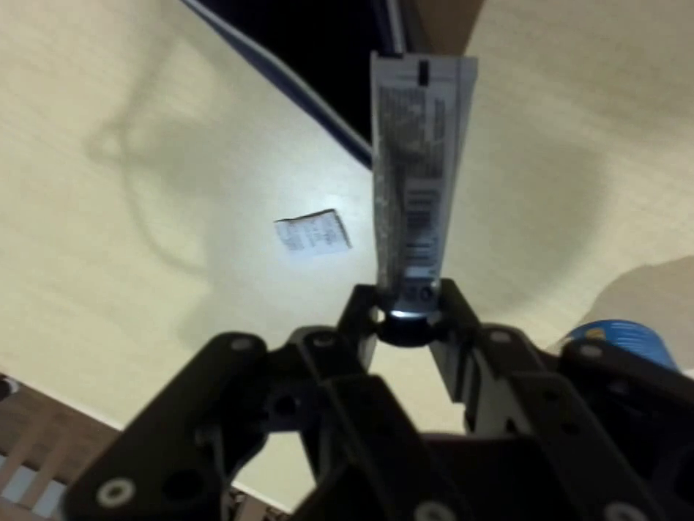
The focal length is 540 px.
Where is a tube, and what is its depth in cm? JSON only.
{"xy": [415, 168], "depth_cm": 13.8}
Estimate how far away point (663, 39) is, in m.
0.27
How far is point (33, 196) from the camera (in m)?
0.44
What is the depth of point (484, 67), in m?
0.30
